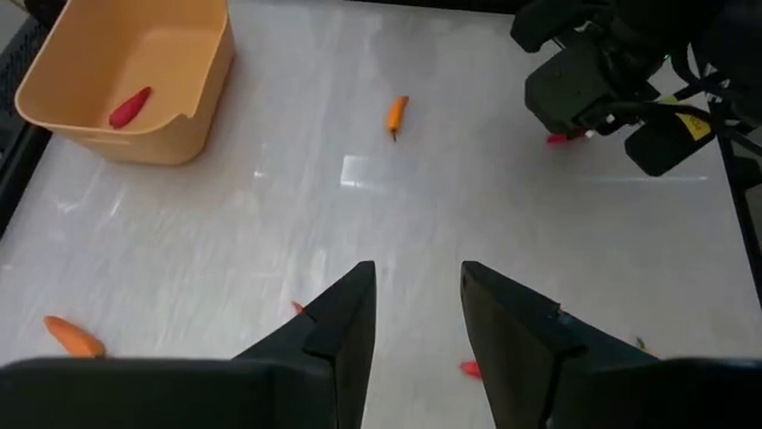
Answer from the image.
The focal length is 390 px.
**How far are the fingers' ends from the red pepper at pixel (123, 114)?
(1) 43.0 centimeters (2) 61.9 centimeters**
(1)

